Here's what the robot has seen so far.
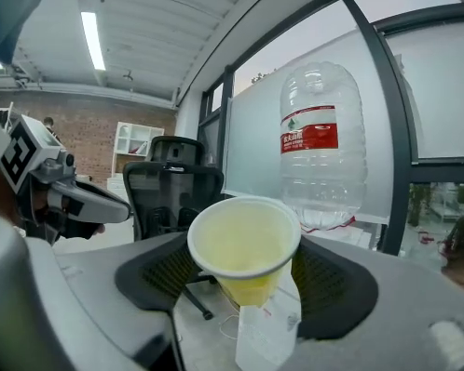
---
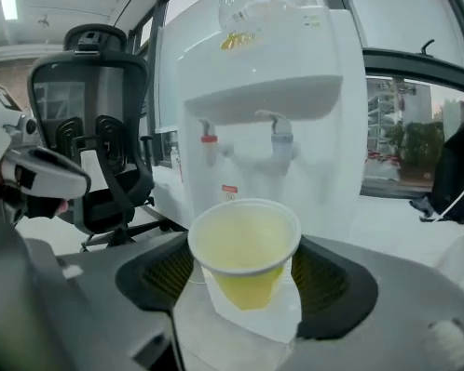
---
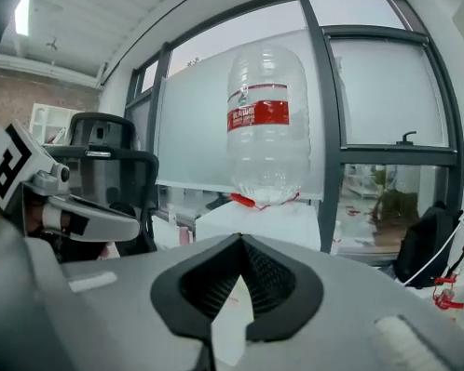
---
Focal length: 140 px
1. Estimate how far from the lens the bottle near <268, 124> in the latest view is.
Approx. 0.277 m
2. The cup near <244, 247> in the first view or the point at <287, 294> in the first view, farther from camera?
The point at <287, 294> in the first view
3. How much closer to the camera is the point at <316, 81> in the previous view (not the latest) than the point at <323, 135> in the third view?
0.531 m
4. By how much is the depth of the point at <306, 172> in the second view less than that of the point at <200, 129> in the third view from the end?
2.138 m
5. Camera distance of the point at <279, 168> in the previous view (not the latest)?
Approx. 0.195 m
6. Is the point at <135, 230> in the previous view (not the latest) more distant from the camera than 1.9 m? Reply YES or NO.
NO
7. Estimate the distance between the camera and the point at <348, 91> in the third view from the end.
Approx. 0.223 m
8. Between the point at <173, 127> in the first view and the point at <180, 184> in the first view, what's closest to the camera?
The point at <180, 184> in the first view
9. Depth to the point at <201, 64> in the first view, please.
Approx. 1.570 m
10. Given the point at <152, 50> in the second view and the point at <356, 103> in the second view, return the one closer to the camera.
The point at <356, 103> in the second view
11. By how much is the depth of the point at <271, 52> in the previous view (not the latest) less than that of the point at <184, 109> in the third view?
1.042 m
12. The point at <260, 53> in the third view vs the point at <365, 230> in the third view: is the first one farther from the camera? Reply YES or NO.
NO
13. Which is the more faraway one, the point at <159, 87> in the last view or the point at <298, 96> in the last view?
The point at <159, 87> in the last view
